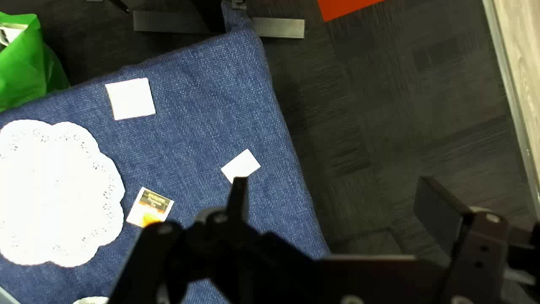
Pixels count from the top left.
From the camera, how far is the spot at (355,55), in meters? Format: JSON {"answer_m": 1.303}
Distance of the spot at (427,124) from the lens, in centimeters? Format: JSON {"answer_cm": 136.8}
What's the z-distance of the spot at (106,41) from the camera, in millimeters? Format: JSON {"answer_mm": 1213}
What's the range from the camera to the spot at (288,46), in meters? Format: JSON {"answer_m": 1.282}
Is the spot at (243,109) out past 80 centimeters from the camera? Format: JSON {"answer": false}
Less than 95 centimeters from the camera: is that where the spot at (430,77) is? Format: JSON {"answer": false}
